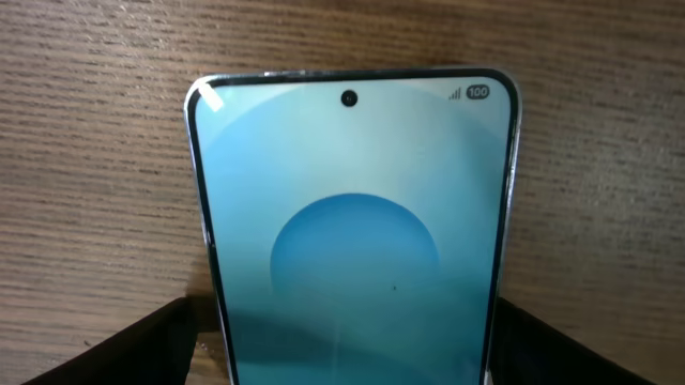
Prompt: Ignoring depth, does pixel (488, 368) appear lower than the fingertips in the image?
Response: Yes.

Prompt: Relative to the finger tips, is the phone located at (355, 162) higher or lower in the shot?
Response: In the shot, the phone located at (355, 162) appears higher than the finger tips.

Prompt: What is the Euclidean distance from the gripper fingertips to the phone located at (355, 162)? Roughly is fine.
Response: Around 0.04 m, I'd say.

